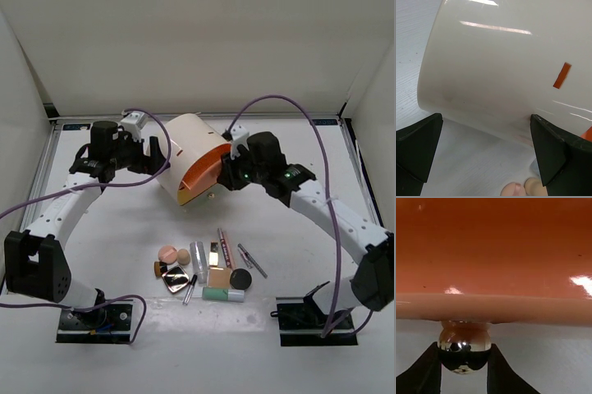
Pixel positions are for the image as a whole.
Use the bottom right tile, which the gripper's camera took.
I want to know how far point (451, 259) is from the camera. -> about 6.0 inches
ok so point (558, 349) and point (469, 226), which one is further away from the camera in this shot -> point (558, 349)
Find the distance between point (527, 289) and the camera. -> about 5.8 inches
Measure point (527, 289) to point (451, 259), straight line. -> about 1.5 inches
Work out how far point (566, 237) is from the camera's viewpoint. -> about 5.9 inches
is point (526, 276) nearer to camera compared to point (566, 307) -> no
